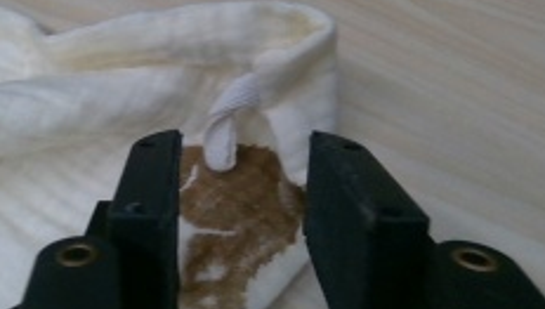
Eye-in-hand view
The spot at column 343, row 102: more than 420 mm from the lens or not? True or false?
False
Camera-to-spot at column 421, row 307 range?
75 mm
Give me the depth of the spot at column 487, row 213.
165 mm
